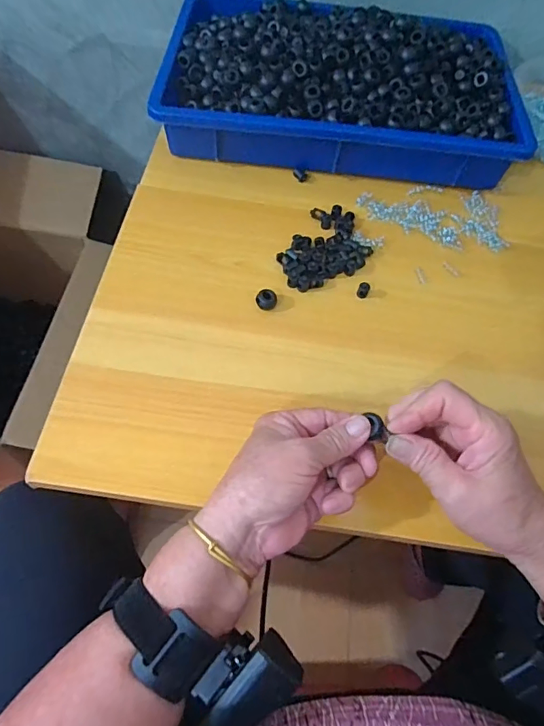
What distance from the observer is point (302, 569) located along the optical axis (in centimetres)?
78.2

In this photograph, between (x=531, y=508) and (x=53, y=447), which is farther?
(x=53, y=447)

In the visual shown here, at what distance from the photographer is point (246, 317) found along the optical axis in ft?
1.330

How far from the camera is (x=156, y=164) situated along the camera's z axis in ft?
1.592

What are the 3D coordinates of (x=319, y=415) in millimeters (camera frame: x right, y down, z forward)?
(31, 34, 320)

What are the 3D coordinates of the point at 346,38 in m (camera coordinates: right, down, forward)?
(0.074, -0.324, 0.475)

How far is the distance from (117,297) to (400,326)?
9.55 inches

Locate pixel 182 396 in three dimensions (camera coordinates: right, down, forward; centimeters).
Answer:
(-6.9, 2.6, 37.0)

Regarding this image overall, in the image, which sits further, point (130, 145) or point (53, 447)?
point (130, 145)

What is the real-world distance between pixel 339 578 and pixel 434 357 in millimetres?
517

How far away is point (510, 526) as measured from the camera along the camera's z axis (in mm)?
267

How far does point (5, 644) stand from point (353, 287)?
38.2cm

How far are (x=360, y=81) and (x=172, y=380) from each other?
0.341 meters

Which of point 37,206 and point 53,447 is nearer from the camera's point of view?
point 53,447

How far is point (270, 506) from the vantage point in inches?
10.59

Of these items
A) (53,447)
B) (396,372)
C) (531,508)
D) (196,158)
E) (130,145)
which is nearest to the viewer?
(531,508)

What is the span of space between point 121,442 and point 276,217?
254mm

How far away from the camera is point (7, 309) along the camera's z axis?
934 millimetres

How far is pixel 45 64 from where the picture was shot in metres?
0.682

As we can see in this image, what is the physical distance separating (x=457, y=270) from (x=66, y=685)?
42.3 centimetres

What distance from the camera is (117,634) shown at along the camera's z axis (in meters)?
0.249

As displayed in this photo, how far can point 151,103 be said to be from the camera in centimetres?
44.9

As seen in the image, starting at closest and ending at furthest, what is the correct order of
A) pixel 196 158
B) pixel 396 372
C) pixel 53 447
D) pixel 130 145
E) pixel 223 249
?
pixel 53 447
pixel 396 372
pixel 223 249
pixel 196 158
pixel 130 145
